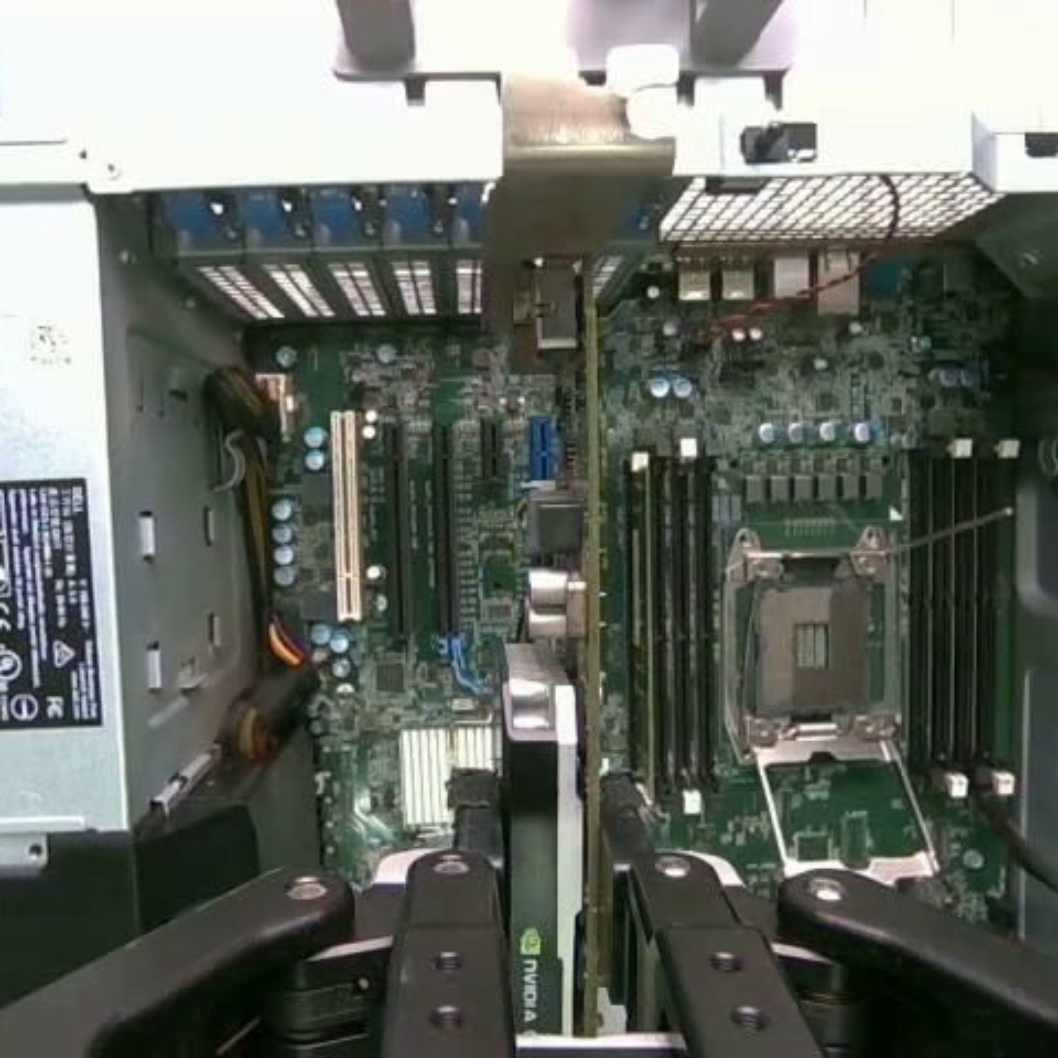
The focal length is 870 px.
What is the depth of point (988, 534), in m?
0.374
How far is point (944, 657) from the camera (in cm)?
37.7
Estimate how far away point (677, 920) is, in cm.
9.6
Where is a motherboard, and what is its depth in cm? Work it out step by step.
Location: (783, 430)
Endpoints: (276, 591), (1008, 585)
Apparent span = √((1008 - 276)² + (591 - 585)²) = 732 px
Real span ≈ 31.7 cm
Depth = focal length × real span / apparent span = 870 × 31.7 / 732 = 37.7 cm
